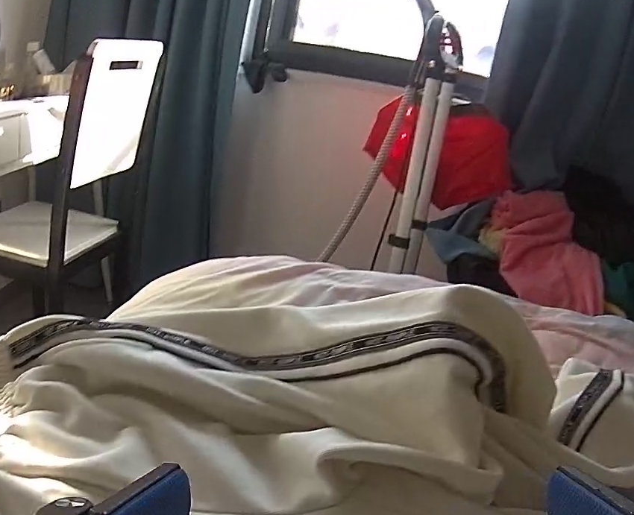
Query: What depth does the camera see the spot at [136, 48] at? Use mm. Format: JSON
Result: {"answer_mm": 1265}
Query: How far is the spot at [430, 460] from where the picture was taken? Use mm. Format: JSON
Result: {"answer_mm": 357}
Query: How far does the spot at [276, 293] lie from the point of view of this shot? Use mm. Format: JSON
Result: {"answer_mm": 656}
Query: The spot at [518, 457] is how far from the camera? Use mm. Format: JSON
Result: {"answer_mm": 392}
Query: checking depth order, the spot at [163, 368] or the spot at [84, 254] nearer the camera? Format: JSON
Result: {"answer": "spot at [163, 368]"}
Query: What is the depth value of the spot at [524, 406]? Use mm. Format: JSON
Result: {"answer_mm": 412}
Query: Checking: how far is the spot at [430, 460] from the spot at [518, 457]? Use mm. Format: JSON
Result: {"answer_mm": 88}
